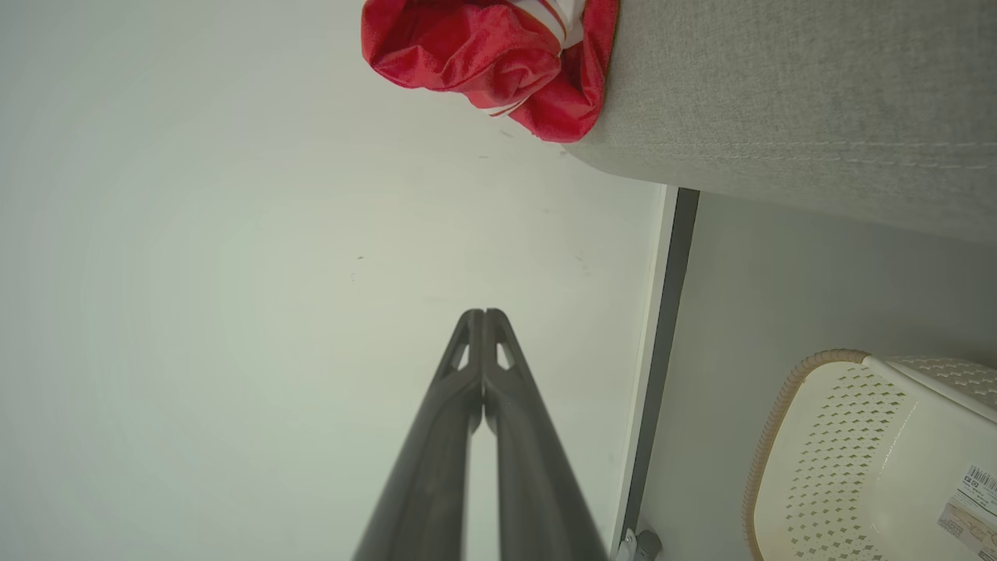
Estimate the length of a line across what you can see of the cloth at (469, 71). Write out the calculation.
Actual span ≈ 14.5 cm
Edge pixels: (376, 71), (607, 71)
Span in pixels = 607 − 376 = 231 px
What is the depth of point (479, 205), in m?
0.62
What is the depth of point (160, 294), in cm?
60.3
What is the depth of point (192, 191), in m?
0.55
